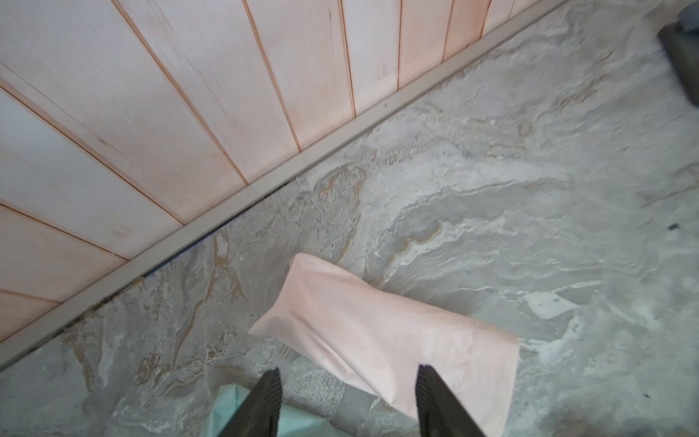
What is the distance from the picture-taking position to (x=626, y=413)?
17.9 centimetres

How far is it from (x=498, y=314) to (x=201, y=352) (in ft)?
0.783

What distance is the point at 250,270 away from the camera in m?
0.239

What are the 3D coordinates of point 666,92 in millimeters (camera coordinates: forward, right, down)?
(280, 323, -121)

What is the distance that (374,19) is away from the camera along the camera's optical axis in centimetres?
25.5

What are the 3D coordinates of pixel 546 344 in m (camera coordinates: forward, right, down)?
(0.199, 0.147, 0.088)

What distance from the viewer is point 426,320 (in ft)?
0.574

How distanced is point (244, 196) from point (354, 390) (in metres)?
0.205

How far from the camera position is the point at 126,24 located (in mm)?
163

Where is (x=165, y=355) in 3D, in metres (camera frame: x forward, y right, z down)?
(0.217, -0.151, 0.105)

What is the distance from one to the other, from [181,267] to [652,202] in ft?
1.379

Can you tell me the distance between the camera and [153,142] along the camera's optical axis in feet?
0.708

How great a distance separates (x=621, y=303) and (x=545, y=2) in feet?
1.187

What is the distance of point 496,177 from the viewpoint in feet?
0.844

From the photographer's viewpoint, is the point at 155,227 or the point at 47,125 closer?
the point at 47,125

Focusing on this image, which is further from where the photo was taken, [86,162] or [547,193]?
[547,193]

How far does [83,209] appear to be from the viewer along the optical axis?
0.717 feet

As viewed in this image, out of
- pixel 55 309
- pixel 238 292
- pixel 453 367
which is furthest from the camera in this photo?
pixel 55 309

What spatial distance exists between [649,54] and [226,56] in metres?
0.435

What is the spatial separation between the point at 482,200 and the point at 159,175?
0.289 m

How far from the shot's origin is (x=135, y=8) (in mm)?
160

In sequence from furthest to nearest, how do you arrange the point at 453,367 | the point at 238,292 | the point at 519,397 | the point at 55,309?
1. the point at 55,309
2. the point at 238,292
3. the point at 519,397
4. the point at 453,367
